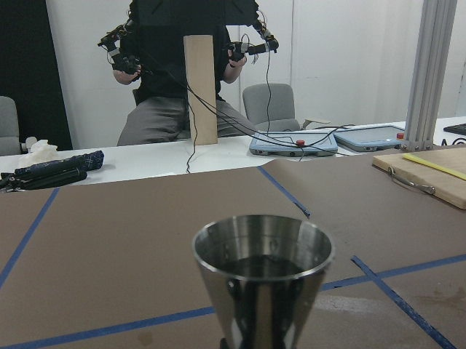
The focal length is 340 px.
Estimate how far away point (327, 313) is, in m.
0.32
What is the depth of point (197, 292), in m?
0.36
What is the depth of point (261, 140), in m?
1.22
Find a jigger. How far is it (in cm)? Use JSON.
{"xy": [263, 263], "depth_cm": 14.1}
